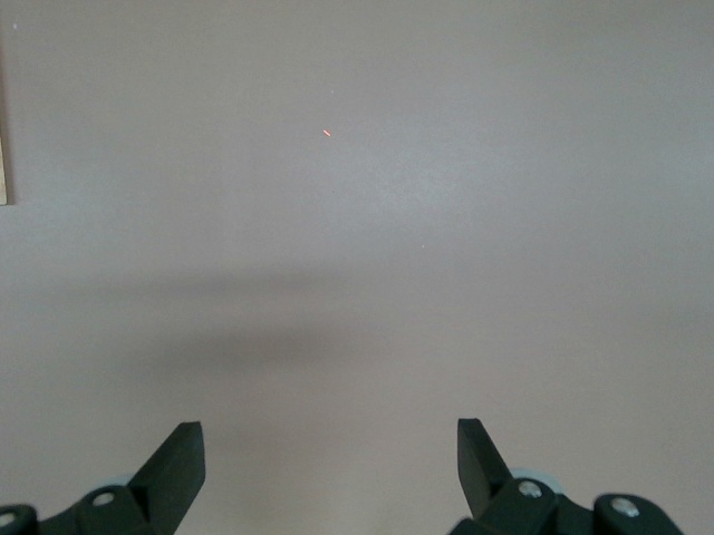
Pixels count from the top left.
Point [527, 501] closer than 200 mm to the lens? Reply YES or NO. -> YES.
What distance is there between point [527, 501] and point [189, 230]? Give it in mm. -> It comes to 548 mm.
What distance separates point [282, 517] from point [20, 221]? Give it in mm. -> approx 541 mm
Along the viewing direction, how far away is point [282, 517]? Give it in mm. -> About 622 mm from the camera.
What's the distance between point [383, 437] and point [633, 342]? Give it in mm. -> About 382 mm.
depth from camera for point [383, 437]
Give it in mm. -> I'd say 614 mm.
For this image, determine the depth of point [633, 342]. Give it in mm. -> Point [633, 342] sits about 611 mm away.
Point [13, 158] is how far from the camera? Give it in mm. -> That's 547 mm.
